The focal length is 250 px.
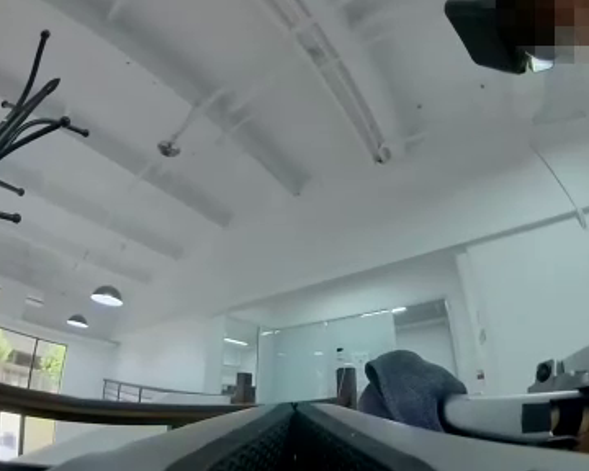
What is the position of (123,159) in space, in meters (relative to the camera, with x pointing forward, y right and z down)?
(3.135, -2.393, -1.172)

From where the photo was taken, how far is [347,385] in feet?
6.847

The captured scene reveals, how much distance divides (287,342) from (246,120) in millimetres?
4337

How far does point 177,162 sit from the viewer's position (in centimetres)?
339.1

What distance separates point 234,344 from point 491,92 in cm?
568.8

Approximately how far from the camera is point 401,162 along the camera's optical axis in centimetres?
302.9

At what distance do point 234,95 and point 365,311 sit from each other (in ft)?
13.177

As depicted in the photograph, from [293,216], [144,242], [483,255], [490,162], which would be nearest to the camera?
[483,255]

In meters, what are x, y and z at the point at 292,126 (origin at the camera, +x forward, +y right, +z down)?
(3.011, -0.029, -1.342)

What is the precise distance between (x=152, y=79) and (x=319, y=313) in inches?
182.19

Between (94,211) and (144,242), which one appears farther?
(144,242)

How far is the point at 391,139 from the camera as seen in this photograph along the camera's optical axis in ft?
9.388

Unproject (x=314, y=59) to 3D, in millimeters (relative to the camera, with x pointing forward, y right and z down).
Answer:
(2179, 189, -1675)

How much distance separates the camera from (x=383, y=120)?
2.666m

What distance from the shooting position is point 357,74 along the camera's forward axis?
2.248 m

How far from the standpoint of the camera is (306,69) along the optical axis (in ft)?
7.981

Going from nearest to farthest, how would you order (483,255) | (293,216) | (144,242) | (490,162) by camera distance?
1. (483,255)
2. (490,162)
3. (293,216)
4. (144,242)

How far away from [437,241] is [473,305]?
5.766 feet

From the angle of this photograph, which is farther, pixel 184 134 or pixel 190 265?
pixel 190 265

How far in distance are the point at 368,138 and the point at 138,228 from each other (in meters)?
4.229

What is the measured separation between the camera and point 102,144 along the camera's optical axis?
2924 millimetres

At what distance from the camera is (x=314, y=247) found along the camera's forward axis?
3.197 m

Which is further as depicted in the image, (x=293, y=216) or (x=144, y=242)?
(x=144, y=242)
